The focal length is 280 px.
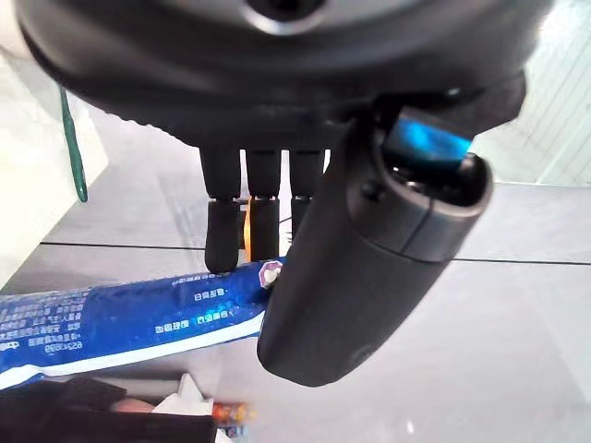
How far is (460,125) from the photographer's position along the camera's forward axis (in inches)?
1.82

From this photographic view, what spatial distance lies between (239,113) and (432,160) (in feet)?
0.120

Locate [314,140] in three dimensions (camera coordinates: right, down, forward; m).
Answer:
(0.005, -0.022, 0.066)

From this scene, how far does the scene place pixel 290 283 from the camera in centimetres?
6.4

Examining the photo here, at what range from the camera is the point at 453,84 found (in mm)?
43

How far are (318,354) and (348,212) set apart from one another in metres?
0.038

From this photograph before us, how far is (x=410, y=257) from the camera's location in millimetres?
48

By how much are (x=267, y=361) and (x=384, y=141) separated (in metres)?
0.066

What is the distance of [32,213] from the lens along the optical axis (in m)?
0.295

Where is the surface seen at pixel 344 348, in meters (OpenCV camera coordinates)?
(0.012, 0.027, 0.063)

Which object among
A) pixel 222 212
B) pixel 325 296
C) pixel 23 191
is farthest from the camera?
pixel 23 191

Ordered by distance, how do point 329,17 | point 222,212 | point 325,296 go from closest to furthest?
1. point 329,17
2. point 325,296
3. point 222,212

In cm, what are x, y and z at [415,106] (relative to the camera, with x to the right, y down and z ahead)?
(2.0, -2.1, 4.6)

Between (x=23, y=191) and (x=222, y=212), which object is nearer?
(x=222, y=212)

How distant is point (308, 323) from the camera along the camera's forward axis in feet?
0.206

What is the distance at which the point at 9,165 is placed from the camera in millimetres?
267

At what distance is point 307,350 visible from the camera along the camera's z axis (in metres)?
0.067

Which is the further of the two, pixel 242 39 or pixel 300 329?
pixel 300 329

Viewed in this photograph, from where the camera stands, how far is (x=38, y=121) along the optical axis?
0.297m

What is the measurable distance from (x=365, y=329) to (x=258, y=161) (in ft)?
0.342

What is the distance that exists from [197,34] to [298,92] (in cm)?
1.7
